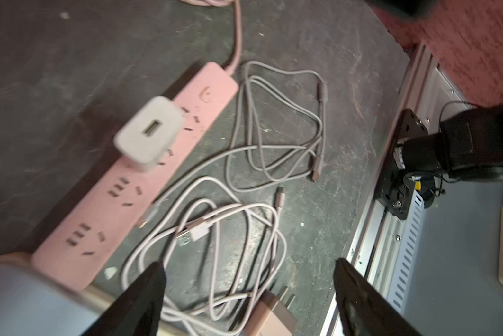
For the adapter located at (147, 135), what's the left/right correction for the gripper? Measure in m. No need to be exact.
left by 0.07 metres
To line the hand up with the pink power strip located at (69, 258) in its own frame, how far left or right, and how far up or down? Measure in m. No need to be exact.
left by 0.14 metres; down by 0.06 metres
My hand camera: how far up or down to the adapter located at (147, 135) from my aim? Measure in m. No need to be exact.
up by 0.03 metres
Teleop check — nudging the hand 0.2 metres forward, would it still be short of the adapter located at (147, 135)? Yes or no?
no
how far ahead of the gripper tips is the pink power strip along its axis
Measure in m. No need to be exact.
0.05 metres
